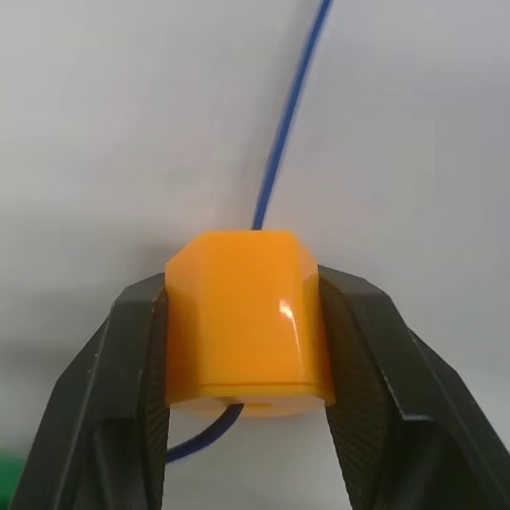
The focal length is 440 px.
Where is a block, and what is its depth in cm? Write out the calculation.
Pixel: (247, 322)
Edge pixels: (168, 325), (322, 321)
Size in pixels = √((322 − 168)² + (325 − 321)²) = 154 px
Real size ≈ 2.9 cm
Distance from the camera = focal length × real size / size in pixels = 440 × 2.9 / 154 = 8.3 cm
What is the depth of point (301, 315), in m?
0.078
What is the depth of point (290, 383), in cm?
7.2
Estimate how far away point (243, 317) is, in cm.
7.6
